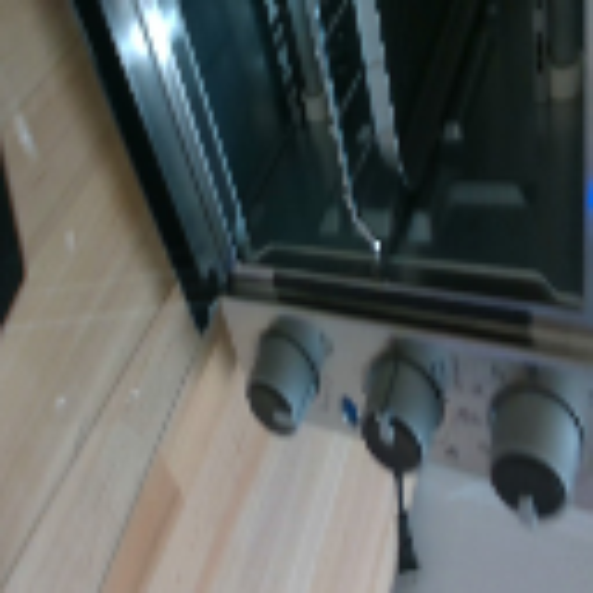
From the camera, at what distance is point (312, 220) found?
291 mm

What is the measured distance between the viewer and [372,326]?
25.0cm

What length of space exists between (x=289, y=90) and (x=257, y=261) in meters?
0.088

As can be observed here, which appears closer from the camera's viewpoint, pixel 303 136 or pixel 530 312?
pixel 530 312

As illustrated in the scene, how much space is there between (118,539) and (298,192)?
157 mm

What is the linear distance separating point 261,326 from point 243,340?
1.6 cm

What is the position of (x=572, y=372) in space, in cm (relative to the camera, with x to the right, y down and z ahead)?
(10.4, 2.2, 21.9)

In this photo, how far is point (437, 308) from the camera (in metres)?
0.244

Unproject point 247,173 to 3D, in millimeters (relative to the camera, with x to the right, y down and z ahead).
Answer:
(-26, -48, 305)

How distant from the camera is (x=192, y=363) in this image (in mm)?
311

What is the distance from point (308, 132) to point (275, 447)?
16.3 centimetres

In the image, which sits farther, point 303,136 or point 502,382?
point 303,136

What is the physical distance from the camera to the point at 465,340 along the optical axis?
23.3cm

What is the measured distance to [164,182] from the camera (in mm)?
258

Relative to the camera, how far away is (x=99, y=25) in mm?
228

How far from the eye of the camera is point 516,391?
9.00 inches
